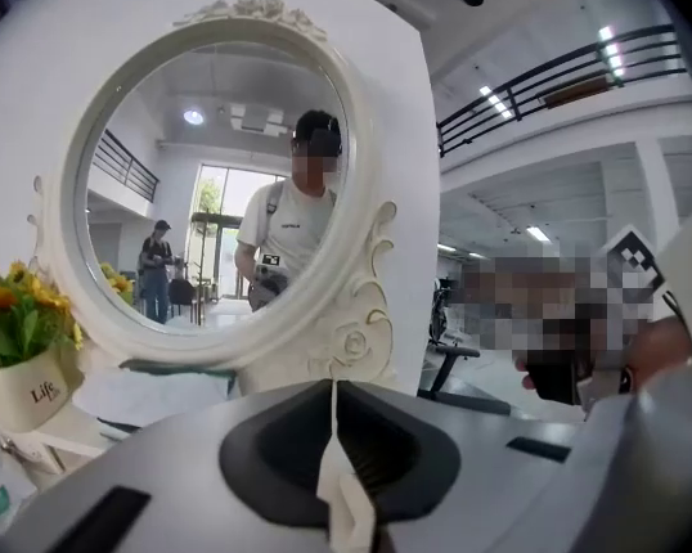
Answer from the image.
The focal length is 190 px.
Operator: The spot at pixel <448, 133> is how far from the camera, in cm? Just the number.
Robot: 252.1
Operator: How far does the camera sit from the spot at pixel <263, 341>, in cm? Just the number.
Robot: 22.5
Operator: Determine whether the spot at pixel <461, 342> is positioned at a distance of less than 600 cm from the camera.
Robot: yes
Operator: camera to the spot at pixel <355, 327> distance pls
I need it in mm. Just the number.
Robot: 284
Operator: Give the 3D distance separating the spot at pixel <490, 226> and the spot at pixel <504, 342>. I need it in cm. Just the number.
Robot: 275.4
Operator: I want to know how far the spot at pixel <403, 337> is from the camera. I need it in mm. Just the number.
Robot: 386
